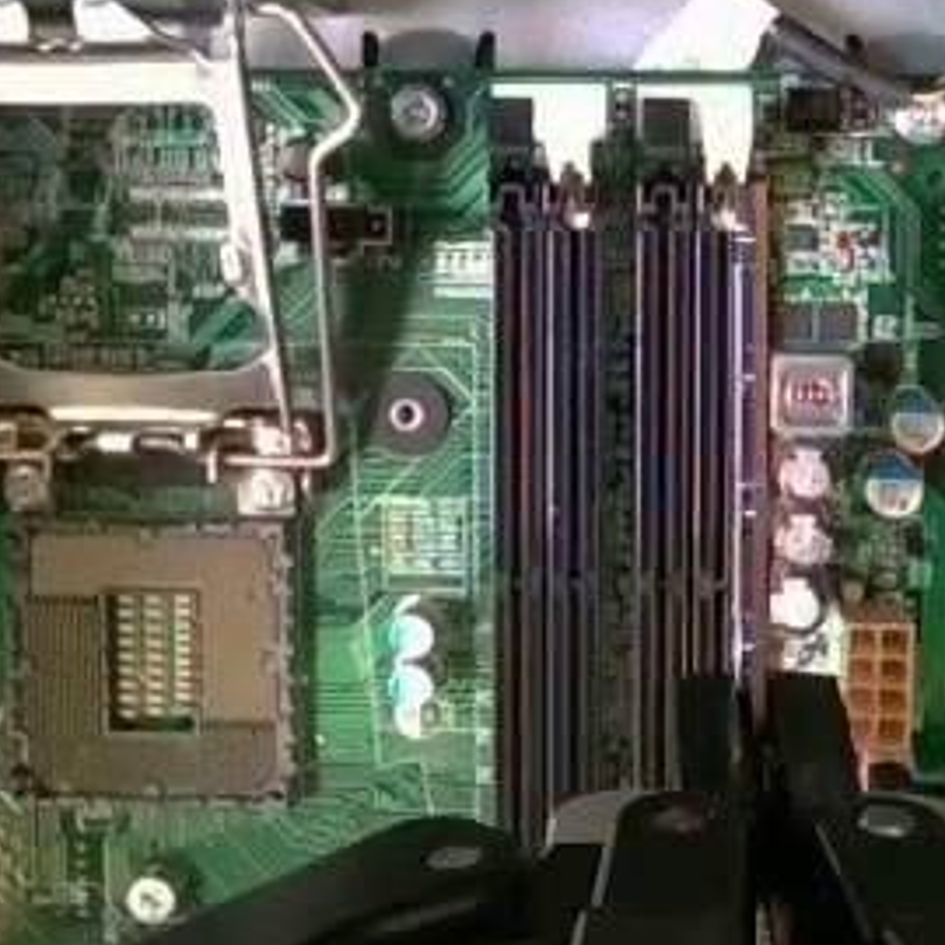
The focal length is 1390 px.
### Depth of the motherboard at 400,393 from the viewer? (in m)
0.201 meters

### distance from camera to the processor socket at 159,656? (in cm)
20.3 centimeters

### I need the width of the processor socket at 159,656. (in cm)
3.9 centimeters

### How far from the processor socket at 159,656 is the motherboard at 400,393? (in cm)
5.3 centimeters

